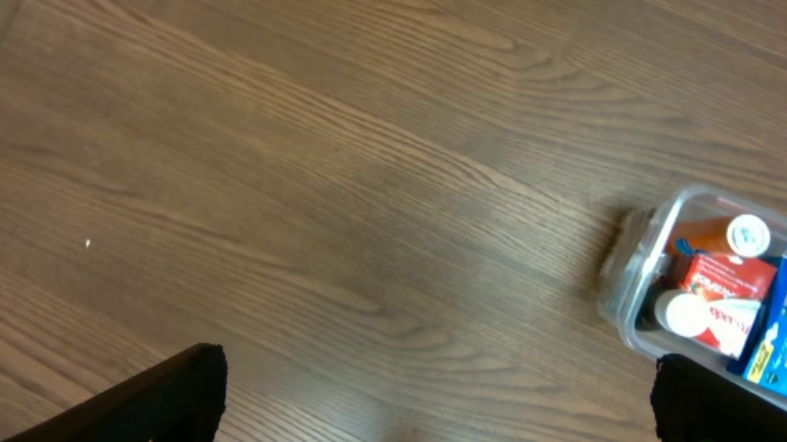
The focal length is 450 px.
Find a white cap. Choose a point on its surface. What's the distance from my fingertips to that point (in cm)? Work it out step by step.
Where the fingertips would meet: pixel (434, 370), depth ~ 9.5 cm
White cap: pixel (746, 230), depth ~ 28.5 cm
Forward = object depth - fingertip depth = 28.5 - 9.5 = 19.0 cm
Right of the fingertips ~ 19.8 cm
Down from the fingertips ~ -2.2 cm
Distance = sqrt(forward**2 + right**2 + down**2) = sqrt(19.0**2 + 19.8**2 + (-2.2)**2) = 27.5 cm
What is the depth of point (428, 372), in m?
0.418
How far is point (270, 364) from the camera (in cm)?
41.9
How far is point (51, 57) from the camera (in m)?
0.436
